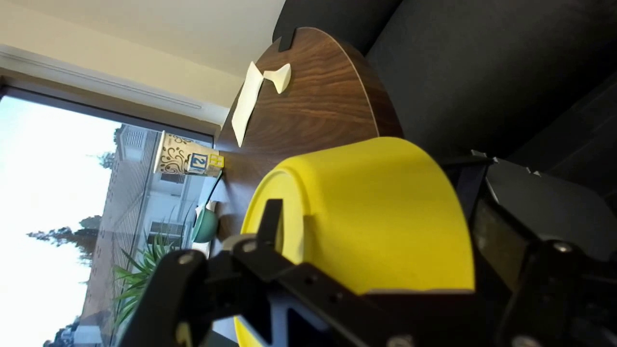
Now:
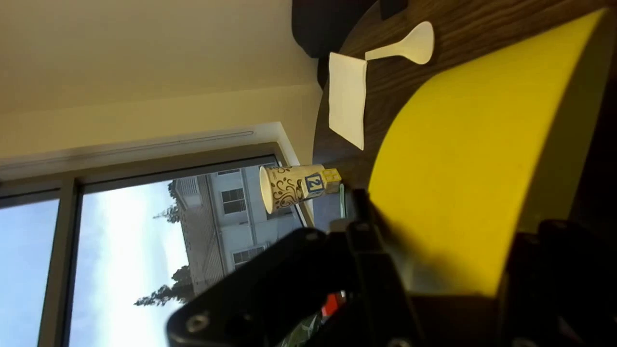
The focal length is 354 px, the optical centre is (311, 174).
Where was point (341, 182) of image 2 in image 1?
[221, 169]
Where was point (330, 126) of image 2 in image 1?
[232, 120]
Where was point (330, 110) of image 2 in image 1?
[237, 107]
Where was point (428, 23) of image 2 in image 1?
[289, 66]
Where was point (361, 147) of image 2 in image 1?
[240, 145]
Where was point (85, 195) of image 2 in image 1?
[6, 97]
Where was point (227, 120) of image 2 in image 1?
[181, 87]
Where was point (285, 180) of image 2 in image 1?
[177, 150]
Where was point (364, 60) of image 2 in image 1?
[262, 77]
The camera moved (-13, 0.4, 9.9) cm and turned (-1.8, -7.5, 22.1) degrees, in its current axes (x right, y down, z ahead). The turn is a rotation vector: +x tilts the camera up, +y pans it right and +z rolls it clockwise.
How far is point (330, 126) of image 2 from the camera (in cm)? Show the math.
In image 1: (232, 120)
Lens distortion: small
With the camera's turn undone = (232, 120) rotated by (1.8, 7.5, -22.1) degrees = (262, 135)
Disparity in x = 262 - 330 = -68 px
Pixels from centre = 262 - 311 = -49 px
Depth = (focal length · move right - pixels from centre · move ahead) / disparity = (354 · (-13) - (-49) · 9.9) / (-68) = (-4602 - (-485.1)) / (-68) = -4116.9 / (-68) = 60.5 cm
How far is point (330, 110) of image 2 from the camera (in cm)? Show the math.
In image 1: (237, 107)
Lens distortion: small
With the camera's turn undone = (237, 107) rotated by (1.8, 7.5, -22.1) degrees = (262, 121)
Disparity in x = 262 - 330 = -68 px
Pixels from centre = 262 - 311 = -49 px
Depth = (focal length · move right - pixels from centre · move ahead) / disparity = (354 · (-13) - (-49) · 9.9) / (-68) = (-4602 - (-485.1)) / (-68) = -4116.9 / (-68) = 60.5 cm
